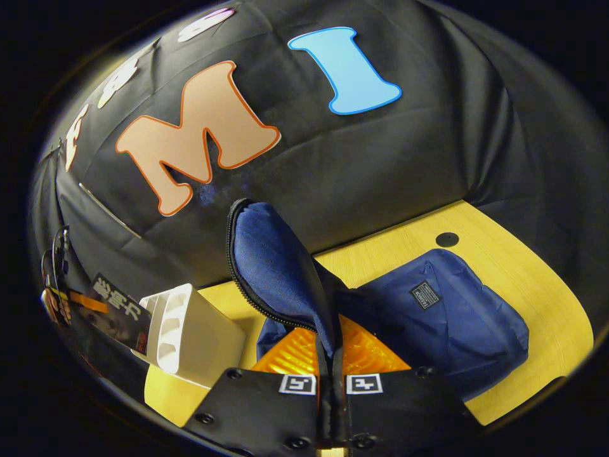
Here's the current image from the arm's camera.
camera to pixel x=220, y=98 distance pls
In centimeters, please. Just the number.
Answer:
29.3
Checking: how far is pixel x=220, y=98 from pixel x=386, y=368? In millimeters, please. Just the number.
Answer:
474
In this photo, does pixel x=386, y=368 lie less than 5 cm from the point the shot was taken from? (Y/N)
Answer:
N
